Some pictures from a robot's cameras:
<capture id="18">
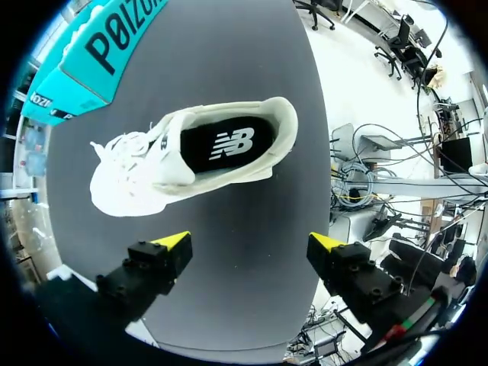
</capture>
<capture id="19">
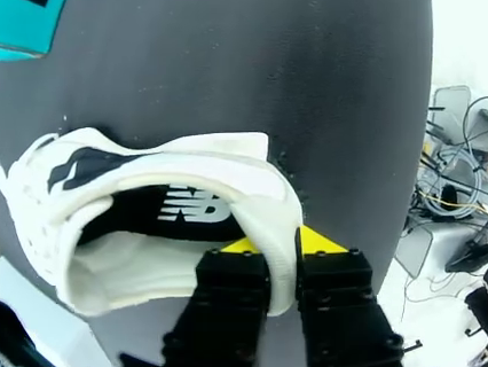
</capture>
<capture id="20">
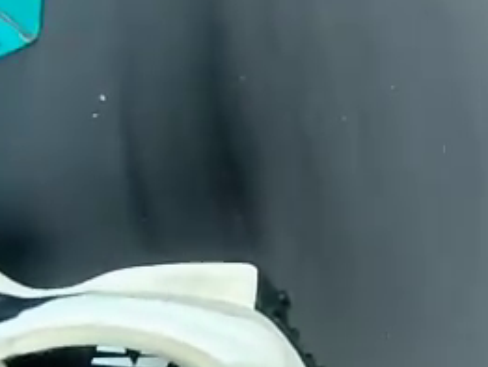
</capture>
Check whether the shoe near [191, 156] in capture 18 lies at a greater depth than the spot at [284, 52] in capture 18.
Nope.
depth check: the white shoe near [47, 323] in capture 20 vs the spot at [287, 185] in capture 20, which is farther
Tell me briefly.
I think the spot at [287, 185] in capture 20.
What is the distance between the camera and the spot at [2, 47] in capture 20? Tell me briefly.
0.25 m, roughly.
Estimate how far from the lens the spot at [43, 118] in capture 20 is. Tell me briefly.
Somewhere near 0.27 m.
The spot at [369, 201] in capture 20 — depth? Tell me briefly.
0.28 m from the camera.
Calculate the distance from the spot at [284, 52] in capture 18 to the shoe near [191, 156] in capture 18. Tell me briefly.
Roughly 0.27 m in a straight line.
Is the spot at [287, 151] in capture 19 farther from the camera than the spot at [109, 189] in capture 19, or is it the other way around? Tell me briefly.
Farther: the spot at [287, 151] in capture 19
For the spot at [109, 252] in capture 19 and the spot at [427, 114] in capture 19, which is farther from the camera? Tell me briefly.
The spot at [427, 114] in capture 19 sits farther back.
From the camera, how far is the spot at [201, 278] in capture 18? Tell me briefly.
Around 0.22 m.
